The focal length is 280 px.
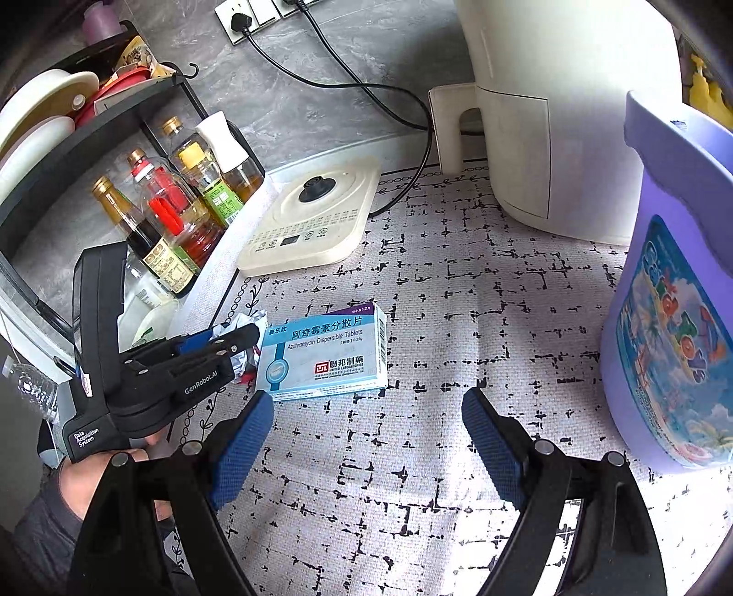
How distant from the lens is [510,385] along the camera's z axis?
16.5 centimetres

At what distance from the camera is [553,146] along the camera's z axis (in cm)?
14.6

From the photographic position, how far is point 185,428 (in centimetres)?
23.6

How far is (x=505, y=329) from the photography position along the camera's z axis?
18.9 cm

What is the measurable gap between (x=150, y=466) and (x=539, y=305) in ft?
0.81

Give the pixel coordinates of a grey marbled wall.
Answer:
[321,55]

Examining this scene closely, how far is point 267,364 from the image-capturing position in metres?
0.22

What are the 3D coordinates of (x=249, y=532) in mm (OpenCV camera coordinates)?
(-90, 168, 156)

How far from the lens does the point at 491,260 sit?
0.745 feet

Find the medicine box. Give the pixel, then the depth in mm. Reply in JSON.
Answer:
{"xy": [323, 351], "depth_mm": 207}

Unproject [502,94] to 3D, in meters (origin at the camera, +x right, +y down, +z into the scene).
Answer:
(0.103, -0.165, 0.144)

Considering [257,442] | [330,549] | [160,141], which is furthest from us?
[160,141]

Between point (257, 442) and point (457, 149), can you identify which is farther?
point (457, 149)

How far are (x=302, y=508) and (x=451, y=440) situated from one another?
0.11 metres

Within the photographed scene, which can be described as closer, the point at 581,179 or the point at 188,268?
the point at 581,179

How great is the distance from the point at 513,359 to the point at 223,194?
0.43 m

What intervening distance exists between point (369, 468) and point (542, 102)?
0.28 metres

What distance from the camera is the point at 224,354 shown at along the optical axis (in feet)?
0.52

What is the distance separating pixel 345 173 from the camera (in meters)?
0.37
